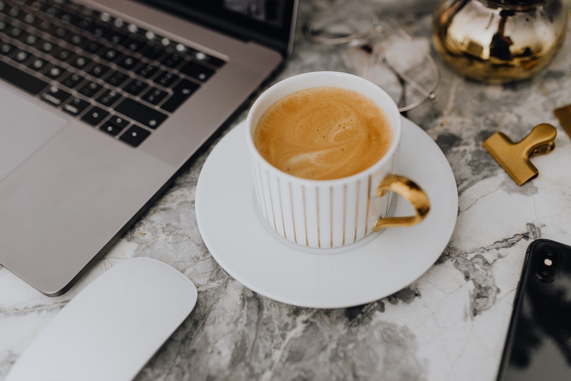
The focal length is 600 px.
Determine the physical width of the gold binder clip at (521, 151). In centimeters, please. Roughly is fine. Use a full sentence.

Measured across, the gold binder clip at (521, 151) comes to 4 cm.

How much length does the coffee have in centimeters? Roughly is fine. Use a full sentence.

Along its longest axis, the coffee measures 7 cm.

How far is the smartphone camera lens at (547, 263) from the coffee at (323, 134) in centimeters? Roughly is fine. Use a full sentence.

The vector from the smartphone camera lens at (547, 263) to the coffee at (323, 134) has a length of 14 cm.

